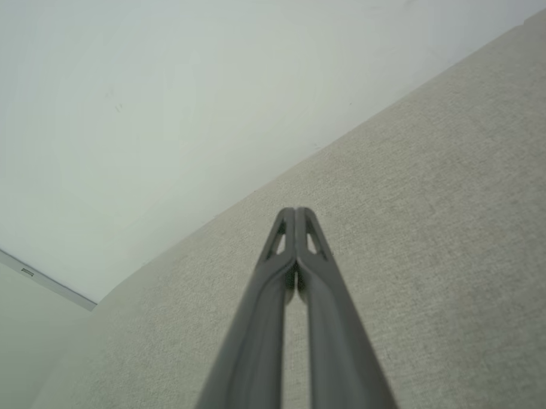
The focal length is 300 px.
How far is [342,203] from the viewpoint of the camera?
0.290 metres

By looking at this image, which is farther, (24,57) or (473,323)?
(24,57)

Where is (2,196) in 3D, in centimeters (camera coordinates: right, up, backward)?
(-72.2, 2.1, -80.0)

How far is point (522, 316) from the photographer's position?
0.136 m

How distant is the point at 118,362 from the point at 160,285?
0.117m

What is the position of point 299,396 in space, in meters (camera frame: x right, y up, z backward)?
(0.017, -0.126, -0.190)

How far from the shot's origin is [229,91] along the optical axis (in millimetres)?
567

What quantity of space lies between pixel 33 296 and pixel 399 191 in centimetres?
115.5

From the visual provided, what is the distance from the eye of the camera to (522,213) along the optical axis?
16.6 cm

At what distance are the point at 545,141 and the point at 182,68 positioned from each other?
1.816ft

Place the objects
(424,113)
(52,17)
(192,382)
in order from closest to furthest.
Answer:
1. (192,382)
2. (424,113)
3. (52,17)

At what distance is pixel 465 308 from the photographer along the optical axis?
0.510 ft

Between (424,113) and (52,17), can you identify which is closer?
(424,113)

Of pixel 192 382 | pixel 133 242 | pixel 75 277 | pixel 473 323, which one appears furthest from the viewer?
pixel 75 277

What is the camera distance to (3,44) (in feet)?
1.834

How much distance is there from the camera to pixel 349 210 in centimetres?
27.7

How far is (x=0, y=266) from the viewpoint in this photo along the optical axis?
909 mm

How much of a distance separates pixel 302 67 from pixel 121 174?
485 millimetres

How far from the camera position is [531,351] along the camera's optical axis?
126 millimetres

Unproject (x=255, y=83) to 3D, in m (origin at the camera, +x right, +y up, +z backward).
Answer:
(-0.033, 0.228, -0.552)

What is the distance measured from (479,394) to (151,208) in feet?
2.481

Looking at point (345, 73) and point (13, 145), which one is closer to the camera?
point (345, 73)

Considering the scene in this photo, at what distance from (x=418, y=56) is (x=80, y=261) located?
1051mm
